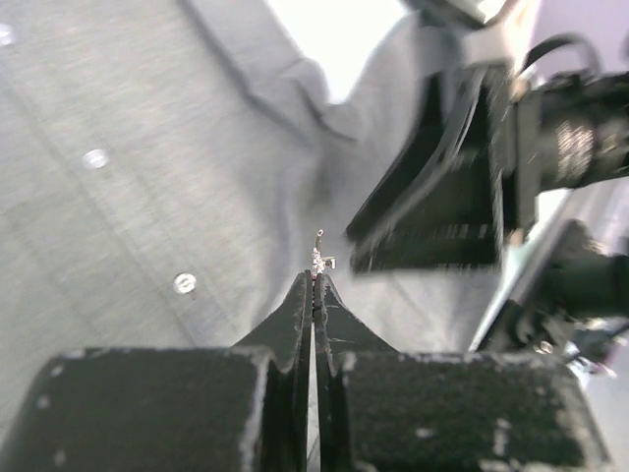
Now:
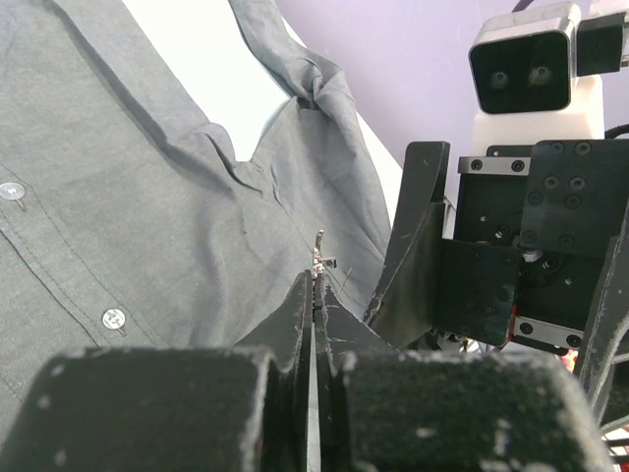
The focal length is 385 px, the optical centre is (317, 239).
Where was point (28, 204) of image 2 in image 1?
[113, 170]
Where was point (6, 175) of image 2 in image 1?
[94, 141]
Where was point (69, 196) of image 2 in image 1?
[150, 158]
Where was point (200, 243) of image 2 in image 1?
[276, 204]
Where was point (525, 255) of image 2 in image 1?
out of view
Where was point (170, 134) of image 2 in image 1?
[254, 80]
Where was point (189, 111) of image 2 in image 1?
[280, 47]
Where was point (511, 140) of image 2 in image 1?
moved
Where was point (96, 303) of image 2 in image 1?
[171, 267]
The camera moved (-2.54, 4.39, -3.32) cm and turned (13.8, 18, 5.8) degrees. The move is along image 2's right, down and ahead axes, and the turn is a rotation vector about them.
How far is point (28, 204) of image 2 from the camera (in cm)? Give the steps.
Match in image 1: (113, 170)
Lens distortion: small
With the camera's turn undone = (113, 170) rotated by (-13.8, -18, -5.8) degrees = (-80, 292)
Disparity in x = -80 − 28 = -108 px
Pixels from centre = -80 − 317 = -397 px
Depth = (focal length × move right − pixels from centre × move ahead) ÷ disparity = (385 × (-2.54) − (-397) × (-3.32)) ÷ (-108) = (-977.9 − 1318.04) ÷ (-108) = -2295.94 ÷ (-108) = 21.3 cm
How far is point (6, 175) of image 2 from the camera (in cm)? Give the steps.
Match in image 1: (94, 141)
Lens distortion: small
With the camera's turn undone = (94, 141) rotated by (-13.8, -18, -5.8) degrees = (-108, 258)
Disparity in x = -108 − 6 = -114 px
Pixels from centre = -108 − 317 = -425 px
Depth = (focal length × move right − pixels from centre × move ahead) ÷ disparity = (385 × (-2.54) − (-425) × (-3.32)) ÷ (-114) = (-977.9 − 1411) ÷ (-114) = -2388.9 ÷ (-114) = 21.0 cm
